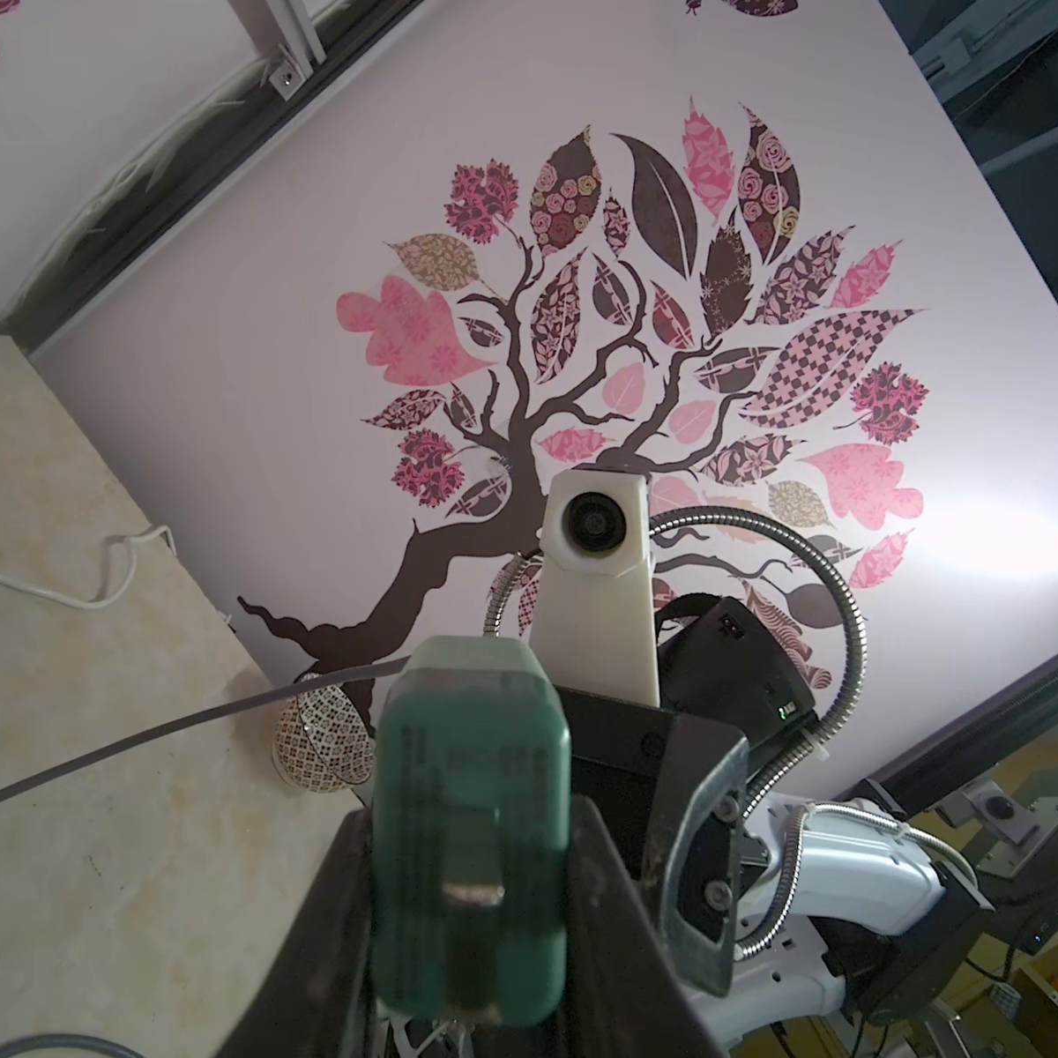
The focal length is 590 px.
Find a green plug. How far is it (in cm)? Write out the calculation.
Position in the image: (474, 740)
Endpoints: (374, 828), (568, 832)
Size in the image = sqrt((568 - 374)^2 + (832 - 828)^2) = 194 px
Physical size ≈ 2.6 cm
Distance from the camera = focal length * physical size / size in the image = 590 * 2.6 / 194 = 7.9 cm
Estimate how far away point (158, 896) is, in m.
0.394
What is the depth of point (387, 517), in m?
0.710
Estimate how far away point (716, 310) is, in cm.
67.0
